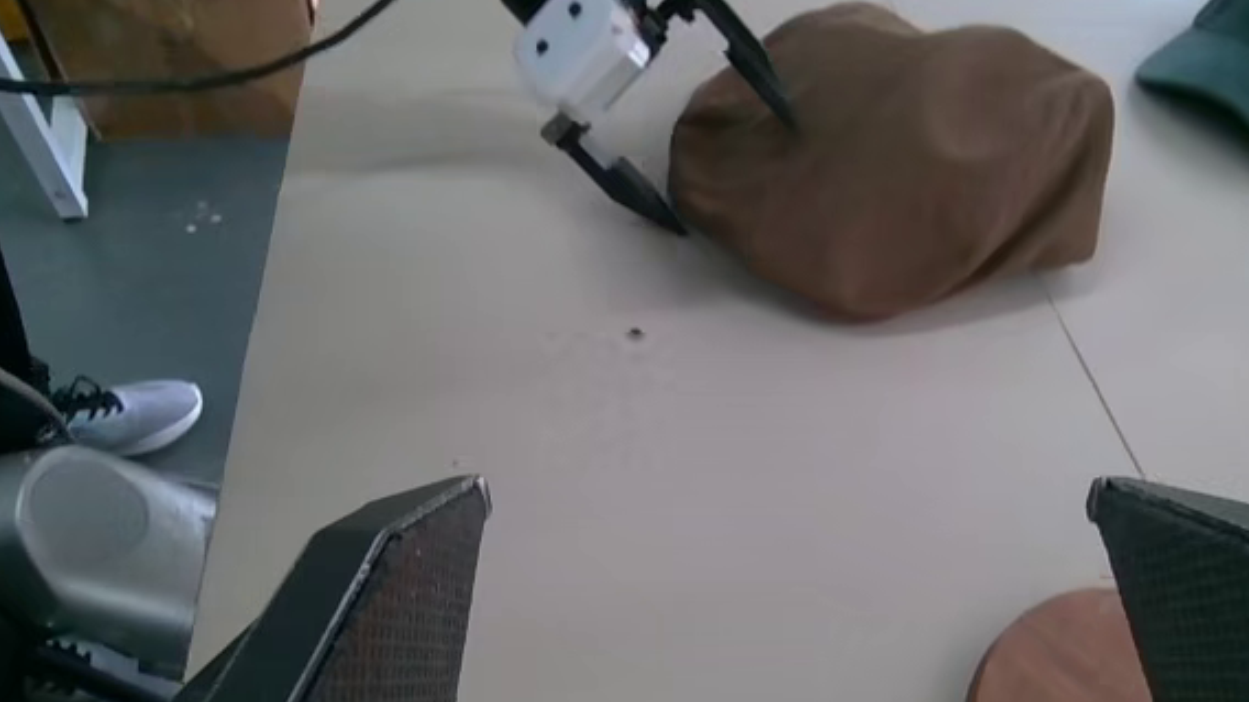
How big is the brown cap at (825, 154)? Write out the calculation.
Actual size ≈ 22.3 cm
Edge pixels: (675, 128), (1101, 204)
Size in pixels = √((1101 - 675)² + (204 - 128)²) = 433 px
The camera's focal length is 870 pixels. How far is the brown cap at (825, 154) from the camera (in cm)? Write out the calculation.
Depth = focal length × actual size / size in pixels = 870 × 22.3 / 433 = 44.8 cm
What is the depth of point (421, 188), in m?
0.445
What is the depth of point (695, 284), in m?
0.434
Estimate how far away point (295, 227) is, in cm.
42.0
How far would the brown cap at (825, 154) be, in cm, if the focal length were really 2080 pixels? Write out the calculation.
Depth = focal length × actual size / size in pixels = 2080 × 22.3 / 433 = 107.1 cm
